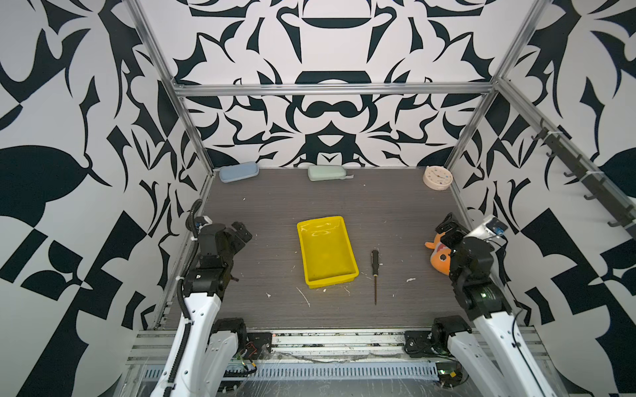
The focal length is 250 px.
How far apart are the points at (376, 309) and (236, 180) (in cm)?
80.6
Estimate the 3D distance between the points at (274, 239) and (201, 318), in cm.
54.2
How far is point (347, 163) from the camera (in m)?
1.263
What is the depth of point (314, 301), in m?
0.841
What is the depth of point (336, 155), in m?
1.223
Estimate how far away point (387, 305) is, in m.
0.836
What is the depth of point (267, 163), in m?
1.256
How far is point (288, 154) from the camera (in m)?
1.224
